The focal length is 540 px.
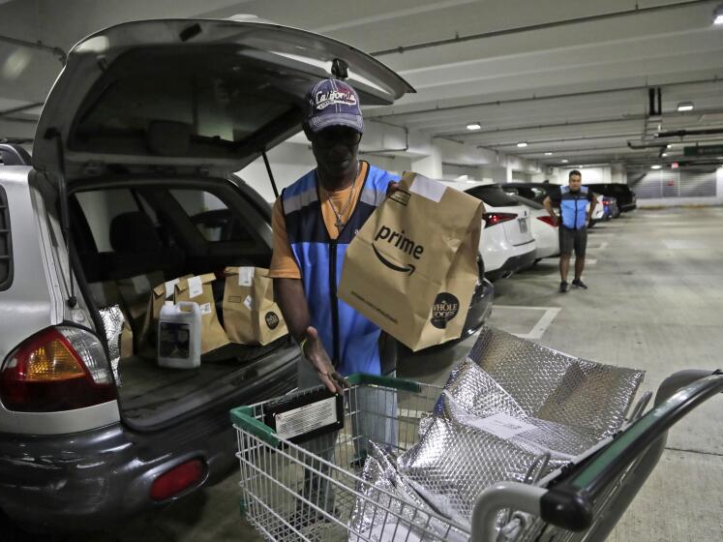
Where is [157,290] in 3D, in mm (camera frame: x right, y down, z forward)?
(-1240, 120, 3241)

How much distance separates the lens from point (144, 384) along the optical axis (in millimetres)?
2605

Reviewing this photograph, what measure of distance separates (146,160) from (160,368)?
1108 mm

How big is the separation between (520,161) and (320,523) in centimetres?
3078

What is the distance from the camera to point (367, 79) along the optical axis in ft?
7.06

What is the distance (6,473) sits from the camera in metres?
1.64

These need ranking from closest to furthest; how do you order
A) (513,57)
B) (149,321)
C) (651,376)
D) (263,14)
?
1. (149,321)
2. (651,376)
3. (263,14)
4. (513,57)

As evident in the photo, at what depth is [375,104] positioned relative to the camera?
2501mm

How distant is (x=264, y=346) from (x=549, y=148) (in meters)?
24.5

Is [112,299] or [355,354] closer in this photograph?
[355,354]

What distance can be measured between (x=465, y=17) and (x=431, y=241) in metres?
6.49

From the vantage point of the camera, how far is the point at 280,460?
1252mm

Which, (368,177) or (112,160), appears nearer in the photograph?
(368,177)

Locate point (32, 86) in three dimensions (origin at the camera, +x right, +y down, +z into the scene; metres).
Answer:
(-4.14, -2.32, 6.69)

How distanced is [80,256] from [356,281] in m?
2.55

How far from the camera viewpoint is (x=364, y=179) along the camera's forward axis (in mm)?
1718

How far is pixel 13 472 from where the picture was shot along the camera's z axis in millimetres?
1635

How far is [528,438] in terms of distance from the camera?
1.20 metres

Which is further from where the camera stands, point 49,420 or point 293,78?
point 293,78

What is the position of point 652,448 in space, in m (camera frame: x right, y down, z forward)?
(0.63, 0.38, 1.18)

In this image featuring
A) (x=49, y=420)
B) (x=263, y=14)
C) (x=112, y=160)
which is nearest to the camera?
(x=49, y=420)

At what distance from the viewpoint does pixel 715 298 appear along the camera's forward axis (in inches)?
259

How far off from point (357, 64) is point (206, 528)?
1.99 meters
